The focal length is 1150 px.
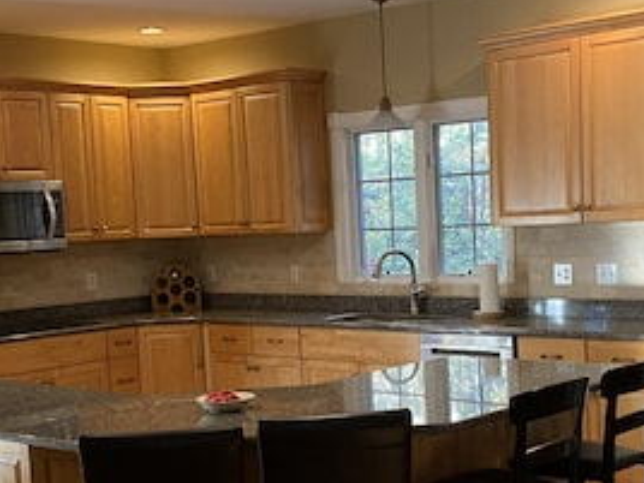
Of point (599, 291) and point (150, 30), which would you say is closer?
point (599, 291)

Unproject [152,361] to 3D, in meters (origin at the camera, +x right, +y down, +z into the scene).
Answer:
(-1.02, 0.73, 7.03)

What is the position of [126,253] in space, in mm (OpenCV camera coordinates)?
(-1289, 87, 7729)

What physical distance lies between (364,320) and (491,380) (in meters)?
2.51

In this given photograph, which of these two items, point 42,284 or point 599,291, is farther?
point 42,284

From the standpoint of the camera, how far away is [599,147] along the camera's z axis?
5.47m

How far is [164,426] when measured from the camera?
3.29 metres

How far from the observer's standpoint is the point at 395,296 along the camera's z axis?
22.4ft

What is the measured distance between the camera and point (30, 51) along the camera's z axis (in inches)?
285

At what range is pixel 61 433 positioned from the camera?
3.32m

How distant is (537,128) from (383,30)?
1432 millimetres

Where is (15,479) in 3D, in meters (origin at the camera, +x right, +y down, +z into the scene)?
(-0.91, 0.71, 3.44)

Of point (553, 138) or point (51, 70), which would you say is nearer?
point (553, 138)

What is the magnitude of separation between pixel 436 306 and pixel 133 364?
1.86m

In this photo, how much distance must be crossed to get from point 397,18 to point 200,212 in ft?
5.84

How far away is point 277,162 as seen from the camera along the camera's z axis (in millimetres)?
6982

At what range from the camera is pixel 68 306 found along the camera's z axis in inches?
291

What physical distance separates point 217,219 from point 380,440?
453cm

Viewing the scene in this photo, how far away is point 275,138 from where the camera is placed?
6986 millimetres

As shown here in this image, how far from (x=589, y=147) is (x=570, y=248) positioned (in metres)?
0.69

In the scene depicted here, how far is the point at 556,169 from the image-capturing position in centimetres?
563
